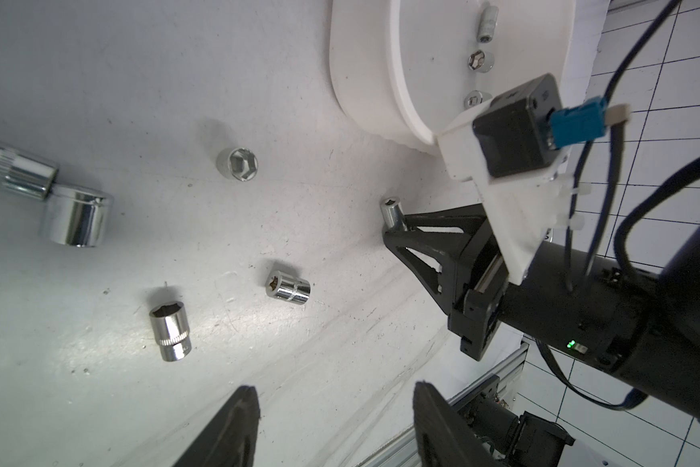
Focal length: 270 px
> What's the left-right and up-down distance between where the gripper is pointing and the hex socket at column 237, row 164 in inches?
Left by 1.7 inches, up by 2.3 inches
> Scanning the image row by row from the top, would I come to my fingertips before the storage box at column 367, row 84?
No
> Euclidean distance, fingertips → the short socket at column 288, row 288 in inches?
3.3 inches
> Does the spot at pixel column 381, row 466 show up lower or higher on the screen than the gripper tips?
Lower
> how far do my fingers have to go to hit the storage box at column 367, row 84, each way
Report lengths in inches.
Right by 0.9 inches, up by 3.6 inches, forward by 4.0 inches
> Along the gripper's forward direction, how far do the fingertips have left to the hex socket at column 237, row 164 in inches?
2.9 inches
